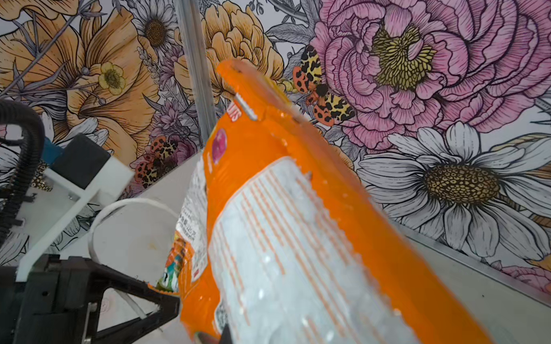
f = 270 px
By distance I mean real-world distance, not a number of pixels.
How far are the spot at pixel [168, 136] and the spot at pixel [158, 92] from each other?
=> 12.1 cm
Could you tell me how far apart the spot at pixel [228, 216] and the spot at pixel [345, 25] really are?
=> 48.7 cm
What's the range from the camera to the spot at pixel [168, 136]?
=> 74.3 cm
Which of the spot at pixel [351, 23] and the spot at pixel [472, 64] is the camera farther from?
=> The spot at pixel [351, 23]
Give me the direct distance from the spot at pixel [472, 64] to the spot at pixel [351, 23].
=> 18.4 cm
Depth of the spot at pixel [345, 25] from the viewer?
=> 48.1 cm
